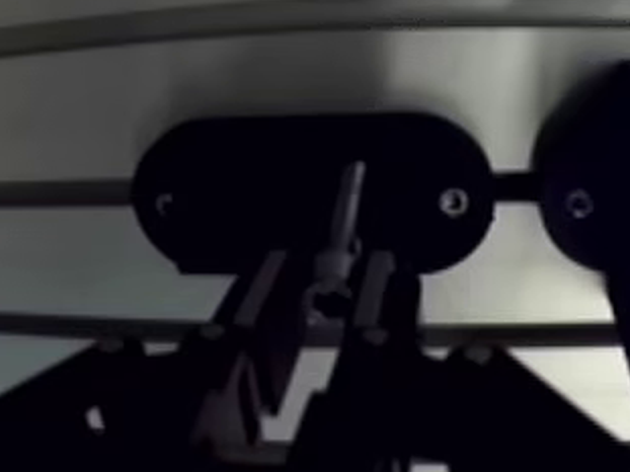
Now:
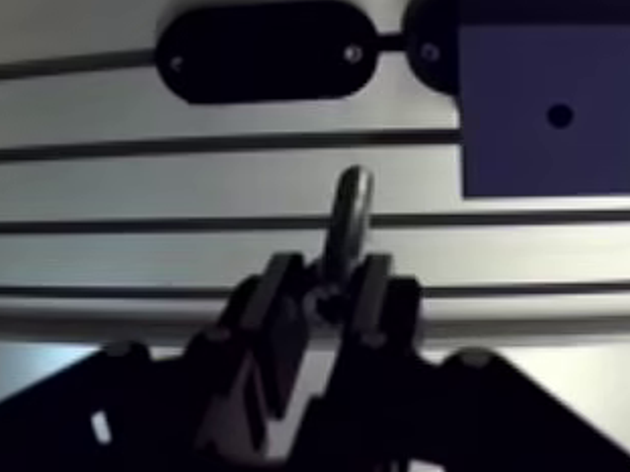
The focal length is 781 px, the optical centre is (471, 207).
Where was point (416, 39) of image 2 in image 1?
[556, 183]
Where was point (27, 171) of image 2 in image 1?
out of view
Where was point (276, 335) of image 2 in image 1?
on the gripper
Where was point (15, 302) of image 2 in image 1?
out of view
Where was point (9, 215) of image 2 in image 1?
out of view
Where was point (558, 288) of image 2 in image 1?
out of view
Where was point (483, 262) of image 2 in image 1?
out of view
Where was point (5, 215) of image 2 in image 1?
out of view
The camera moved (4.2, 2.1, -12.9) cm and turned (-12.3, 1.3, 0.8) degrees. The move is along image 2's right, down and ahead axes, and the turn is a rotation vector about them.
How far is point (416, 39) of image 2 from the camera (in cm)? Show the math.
In image 1: (556, 183)
Lens distortion: small
With the camera's turn undone = (556, 183) rotated by (12.3, -1.3, -0.8) degrees = (539, 11)
Disparity in x = 539 - 416 = 123 px
Pixels from centre = 539 - 471 = 68 px
Depth = (focal length × move right - pixels from centre × move ahead) / disparity = (781 × 4.2 - 68 × (-12.9)) / 123 = (3280.2 - (-877.2)) / 123 = 4157.4 / 123 = 33.8 cm
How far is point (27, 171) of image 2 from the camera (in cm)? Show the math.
In image 1: out of view, so can't triangulate
Estimated depth ≈ 37.7 cm
